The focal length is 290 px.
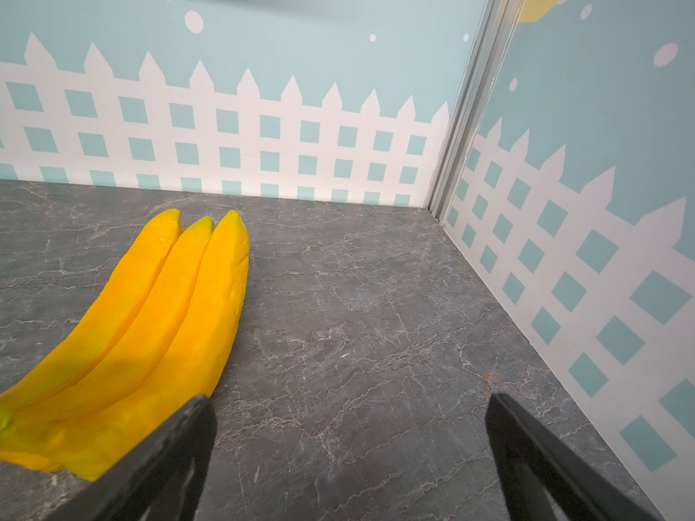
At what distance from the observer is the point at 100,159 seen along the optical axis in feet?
1.381

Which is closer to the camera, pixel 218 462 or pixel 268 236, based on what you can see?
pixel 218 462

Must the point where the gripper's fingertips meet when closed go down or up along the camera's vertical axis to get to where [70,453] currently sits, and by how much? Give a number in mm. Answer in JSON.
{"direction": "down", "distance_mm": 28}

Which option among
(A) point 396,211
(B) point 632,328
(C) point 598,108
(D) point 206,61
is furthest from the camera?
(A) point 396,211

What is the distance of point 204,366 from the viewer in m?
0.191

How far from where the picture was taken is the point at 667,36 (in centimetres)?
22.4

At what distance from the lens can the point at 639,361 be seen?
0.249 metres

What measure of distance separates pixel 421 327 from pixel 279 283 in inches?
5.95

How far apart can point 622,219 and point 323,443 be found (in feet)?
1.011

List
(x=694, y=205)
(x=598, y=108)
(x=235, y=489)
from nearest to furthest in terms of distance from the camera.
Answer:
(x=235, y=489)
(x=694, y=205)
(x=598, y=108)

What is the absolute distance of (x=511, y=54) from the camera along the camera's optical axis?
38.2 centimetres

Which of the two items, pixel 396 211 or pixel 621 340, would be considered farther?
pixel 396 211

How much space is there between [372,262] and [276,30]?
30.9 centimetres

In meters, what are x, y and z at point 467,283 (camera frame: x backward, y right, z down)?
(-0.359, 0.148, 0.026)

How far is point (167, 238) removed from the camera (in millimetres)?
250

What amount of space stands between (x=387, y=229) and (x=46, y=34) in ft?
1.551

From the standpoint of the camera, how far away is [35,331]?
0.229 m

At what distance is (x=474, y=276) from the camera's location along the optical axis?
1.221ft

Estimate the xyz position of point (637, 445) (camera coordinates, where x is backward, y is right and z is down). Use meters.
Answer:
(-0.249, 0.244, 0.145)

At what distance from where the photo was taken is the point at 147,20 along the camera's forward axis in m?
0.346

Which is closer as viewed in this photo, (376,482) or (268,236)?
(376,482)

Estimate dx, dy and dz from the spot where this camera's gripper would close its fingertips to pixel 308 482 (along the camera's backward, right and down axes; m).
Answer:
(-0.085, -0.024, 0.078)

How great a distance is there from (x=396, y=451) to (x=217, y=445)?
0.382 ft

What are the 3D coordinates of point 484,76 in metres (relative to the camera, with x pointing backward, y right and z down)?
(-0.415, 0.200, -0.252)

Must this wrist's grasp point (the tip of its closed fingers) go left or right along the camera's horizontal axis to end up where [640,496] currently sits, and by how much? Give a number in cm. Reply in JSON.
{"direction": "right", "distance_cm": 20.0}

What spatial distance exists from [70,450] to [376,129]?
18.22 inches

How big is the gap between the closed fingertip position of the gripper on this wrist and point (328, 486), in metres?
0.117
